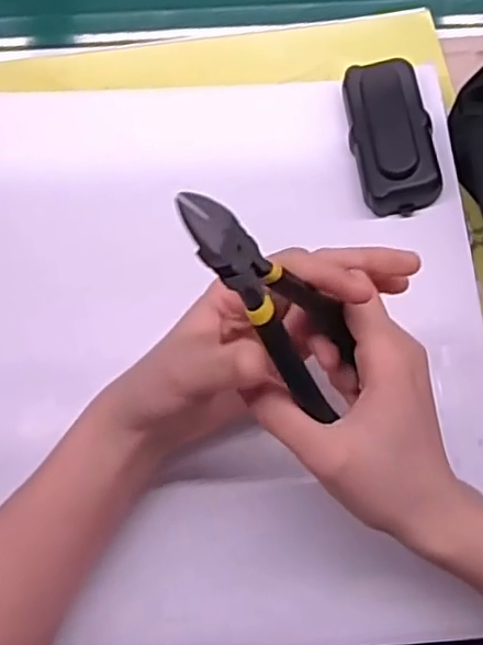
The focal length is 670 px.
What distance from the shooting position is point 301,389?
285mm

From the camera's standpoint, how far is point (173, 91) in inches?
18.41

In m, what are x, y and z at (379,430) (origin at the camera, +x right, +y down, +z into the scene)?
(0.060, 0.046, 0.292)

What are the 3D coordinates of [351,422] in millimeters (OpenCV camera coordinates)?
(48, 43, 290)

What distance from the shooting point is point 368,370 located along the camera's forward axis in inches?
11.64

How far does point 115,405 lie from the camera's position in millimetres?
331

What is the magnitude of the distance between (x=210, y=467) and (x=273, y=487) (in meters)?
0.04

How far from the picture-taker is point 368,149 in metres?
0.42

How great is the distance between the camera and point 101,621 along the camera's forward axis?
0.36 meters

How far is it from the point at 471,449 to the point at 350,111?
0.23 meters

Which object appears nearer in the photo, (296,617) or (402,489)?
(402,489)

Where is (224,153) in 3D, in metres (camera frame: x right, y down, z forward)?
(-0.012, -0.120, 0.467)

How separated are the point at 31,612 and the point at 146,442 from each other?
0.333 ft

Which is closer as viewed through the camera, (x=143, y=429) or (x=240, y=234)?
(x=240, y=234)

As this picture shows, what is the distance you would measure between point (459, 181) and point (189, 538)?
0.27m

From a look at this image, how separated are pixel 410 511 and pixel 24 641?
0.20 meters

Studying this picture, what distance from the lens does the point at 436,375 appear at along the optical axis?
393 millimetres

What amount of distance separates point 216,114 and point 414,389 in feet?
0.86

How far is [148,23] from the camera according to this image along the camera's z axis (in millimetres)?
505

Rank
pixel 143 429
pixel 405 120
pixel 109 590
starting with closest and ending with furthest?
pixel 143 429
pixel 109 590
pixel 405 120

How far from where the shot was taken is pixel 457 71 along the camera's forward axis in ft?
1.54

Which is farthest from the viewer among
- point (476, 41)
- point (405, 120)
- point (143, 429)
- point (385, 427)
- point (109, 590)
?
point (476, 41)

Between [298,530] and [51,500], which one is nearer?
[51,500]
